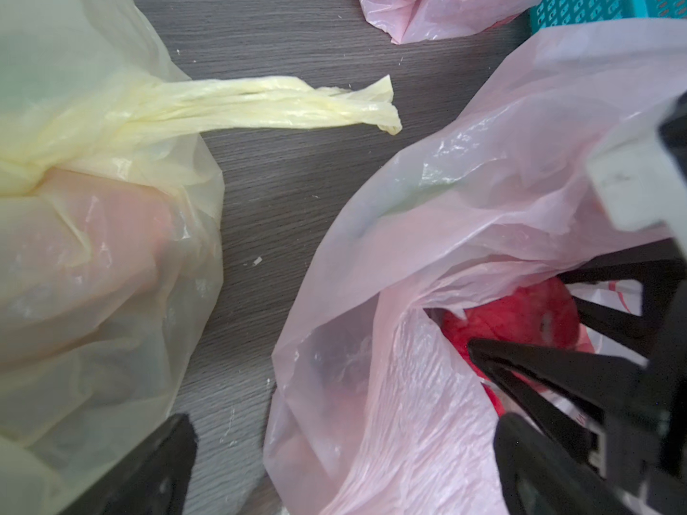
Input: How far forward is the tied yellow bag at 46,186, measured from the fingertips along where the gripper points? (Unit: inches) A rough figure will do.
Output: 2 in
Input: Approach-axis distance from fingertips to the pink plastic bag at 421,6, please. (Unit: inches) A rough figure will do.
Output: 10 in
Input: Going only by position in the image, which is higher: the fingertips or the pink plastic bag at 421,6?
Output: the pink plastic bag at 421,6
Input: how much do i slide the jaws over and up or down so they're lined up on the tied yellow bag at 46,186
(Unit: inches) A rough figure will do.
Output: left 4 in, up 2 in
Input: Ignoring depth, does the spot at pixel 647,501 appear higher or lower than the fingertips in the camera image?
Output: lower
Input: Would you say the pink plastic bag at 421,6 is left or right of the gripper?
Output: right
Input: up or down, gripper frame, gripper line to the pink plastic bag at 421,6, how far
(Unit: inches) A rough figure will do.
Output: up 5 in
